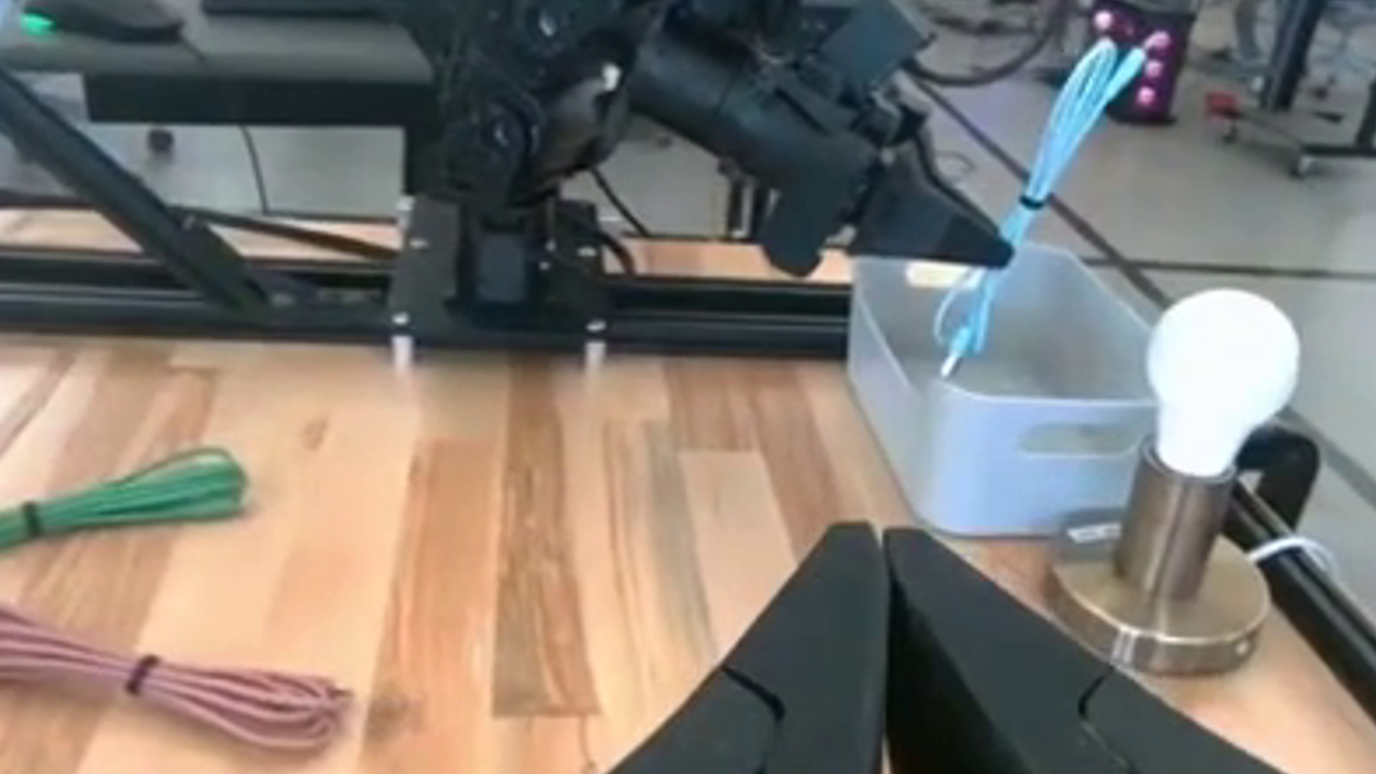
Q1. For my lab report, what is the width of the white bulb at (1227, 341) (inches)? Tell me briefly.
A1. The white bulb at (1227, 341) measures 2.1 in across.

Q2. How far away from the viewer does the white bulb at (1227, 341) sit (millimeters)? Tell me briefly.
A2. The estimated depth of the white bulb at (1227, 341) from the camera is 451 mm.

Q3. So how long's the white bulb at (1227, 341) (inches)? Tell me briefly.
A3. Tip to tip, the white bulb at (1227, 341) measures about 3.0 in.

